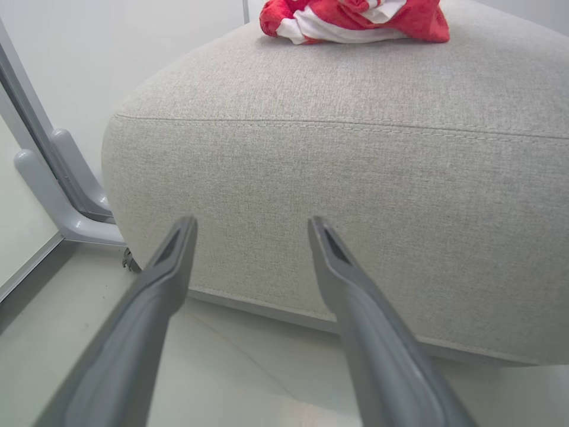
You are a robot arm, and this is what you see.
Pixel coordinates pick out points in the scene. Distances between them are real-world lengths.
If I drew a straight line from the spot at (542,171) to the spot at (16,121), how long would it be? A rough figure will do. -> about 65 cm
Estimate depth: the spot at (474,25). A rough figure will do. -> about 30 cm
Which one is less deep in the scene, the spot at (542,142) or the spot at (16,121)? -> the spot at (542,142)
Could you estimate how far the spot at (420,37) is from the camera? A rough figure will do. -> about 26 cm
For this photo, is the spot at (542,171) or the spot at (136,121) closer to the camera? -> the spot at (542,171)
